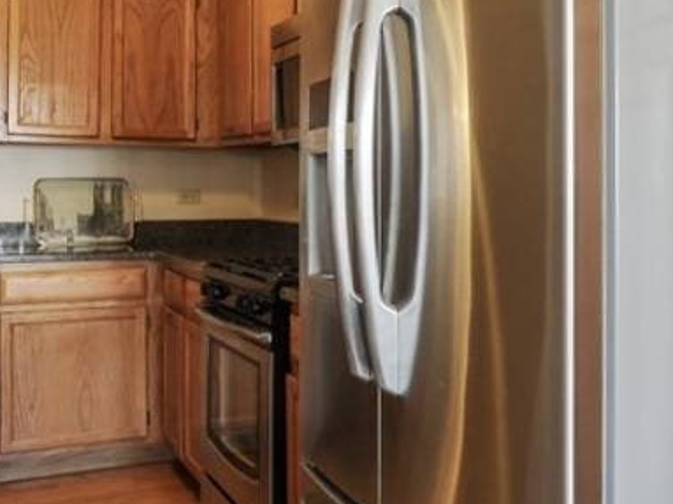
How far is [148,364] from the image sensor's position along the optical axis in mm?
3802

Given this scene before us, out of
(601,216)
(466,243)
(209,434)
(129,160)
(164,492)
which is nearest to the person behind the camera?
(601,216)

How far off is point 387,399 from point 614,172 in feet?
1.85

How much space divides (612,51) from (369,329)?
0.54 m

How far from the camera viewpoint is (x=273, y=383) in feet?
7.67

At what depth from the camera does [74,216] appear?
4.18 metres

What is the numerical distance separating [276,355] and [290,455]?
265 millimetres

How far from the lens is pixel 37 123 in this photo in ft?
12.7

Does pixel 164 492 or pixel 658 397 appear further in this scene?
pixel 164 492

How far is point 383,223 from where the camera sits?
131 cm

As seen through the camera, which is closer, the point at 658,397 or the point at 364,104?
the point at 658,397

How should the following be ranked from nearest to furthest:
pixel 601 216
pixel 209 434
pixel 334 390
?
pixel 601 216
pixel 334 390
pixel 209 434

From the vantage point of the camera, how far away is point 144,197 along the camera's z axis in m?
4.32

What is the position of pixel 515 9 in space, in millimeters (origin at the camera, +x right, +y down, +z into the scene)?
(222, -300, 1034)

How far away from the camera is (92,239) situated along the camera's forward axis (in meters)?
4.17

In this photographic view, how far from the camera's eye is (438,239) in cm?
119

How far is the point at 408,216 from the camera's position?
125 cm

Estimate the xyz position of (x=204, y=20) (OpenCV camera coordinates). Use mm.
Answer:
(-624, -1102, 4062)

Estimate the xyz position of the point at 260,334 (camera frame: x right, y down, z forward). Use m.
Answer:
(-0.20, 0.22, 2.40)

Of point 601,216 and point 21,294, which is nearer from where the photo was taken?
point 601,216

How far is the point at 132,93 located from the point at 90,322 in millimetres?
1059

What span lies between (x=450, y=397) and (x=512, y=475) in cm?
15

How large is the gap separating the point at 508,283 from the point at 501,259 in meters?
0.03
